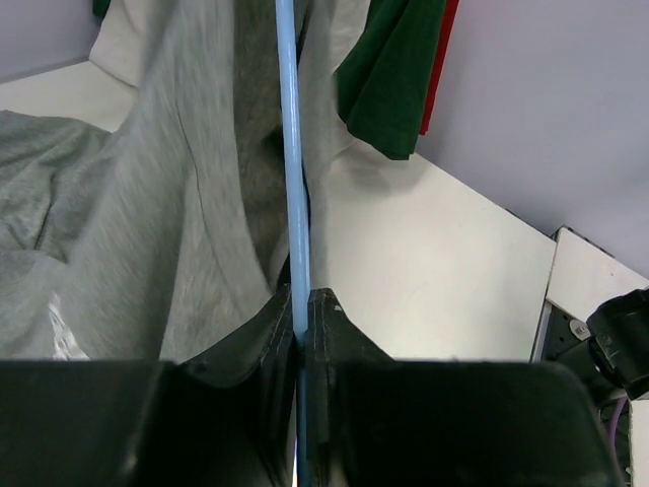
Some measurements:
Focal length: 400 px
> How far apart are pixel (386, 257) and pixel (386, 263) in real space, point to point?
0.4 inches
> farther from camera: pixel (434, 264) than pixel (282, 324)? (yes/no)
Yes
> Compare pixel (487, 62) with pixel (386, 263): which one is closer to the camera?
Pixel (386, 263)
> From the camera, how far is pixel (386, 257)?
19.1 inches
> Compute the depth of pixel (32, 32) in camera coordinates.
20.0 inches
> Pixel (434, 264) and pixel (406, 137): distance?
6.3 inches
> Depth of pixel (406, 137) from the viewer?
18.8 inches
